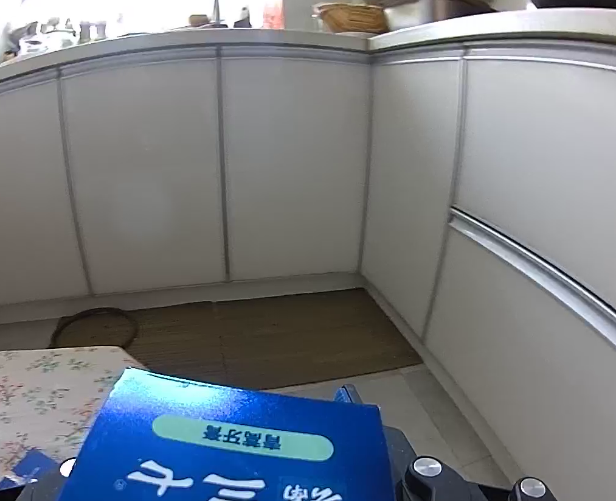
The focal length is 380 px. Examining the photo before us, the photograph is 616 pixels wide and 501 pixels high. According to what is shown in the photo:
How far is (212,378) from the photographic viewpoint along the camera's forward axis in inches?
30.97

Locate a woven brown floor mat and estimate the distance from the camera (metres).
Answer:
(290, 333), 0.964 metres

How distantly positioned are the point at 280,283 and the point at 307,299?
9.5 cm

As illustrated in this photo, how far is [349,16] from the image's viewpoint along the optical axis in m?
0.904

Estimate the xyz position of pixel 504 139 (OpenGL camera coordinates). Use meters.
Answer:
(0.322, 0.187, -0.533)

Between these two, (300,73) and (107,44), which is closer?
(107,44)

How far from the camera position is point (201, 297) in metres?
1.055

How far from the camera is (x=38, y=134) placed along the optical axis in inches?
28.58

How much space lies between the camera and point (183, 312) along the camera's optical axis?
1019 mm

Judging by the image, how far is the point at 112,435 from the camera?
0.215 ft

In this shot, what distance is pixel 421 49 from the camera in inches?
27.66

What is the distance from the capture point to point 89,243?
0.876 m

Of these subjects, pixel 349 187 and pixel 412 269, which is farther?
pixel 349 187

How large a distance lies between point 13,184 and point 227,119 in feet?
1.928

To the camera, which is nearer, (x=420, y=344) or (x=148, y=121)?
(x=148, y=121)

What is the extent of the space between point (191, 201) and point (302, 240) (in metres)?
0.327

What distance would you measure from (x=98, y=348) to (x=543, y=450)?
2.281 ft

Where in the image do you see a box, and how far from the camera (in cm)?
[235, 485], 6.1 cm

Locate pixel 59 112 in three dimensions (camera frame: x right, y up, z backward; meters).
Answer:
(-0.585, 0.366, -0.727)
